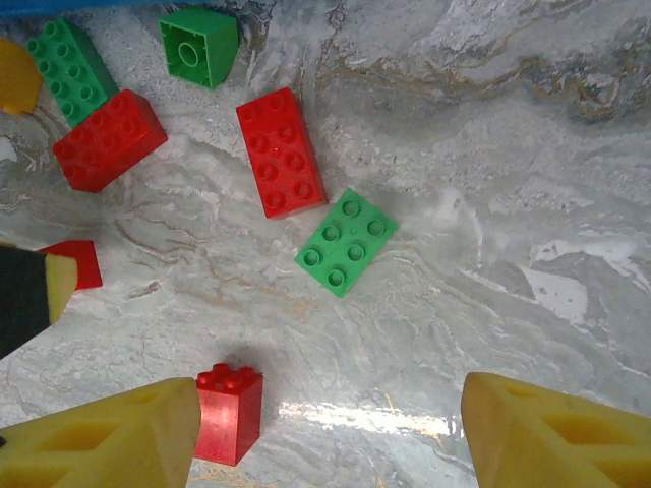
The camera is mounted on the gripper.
In this image, would the square red brick @ 229,412 be right or left of the six-stud green brick @ 346,241?
A. left B. right

A

Does the six-stud green brick @ 346,241 have a width above 2 inches?
A. No B. Yes

A

In the image, should the long red brick @ 281,153 move up or down to reach the square red brick @ 229,412?
A. up B. down

B

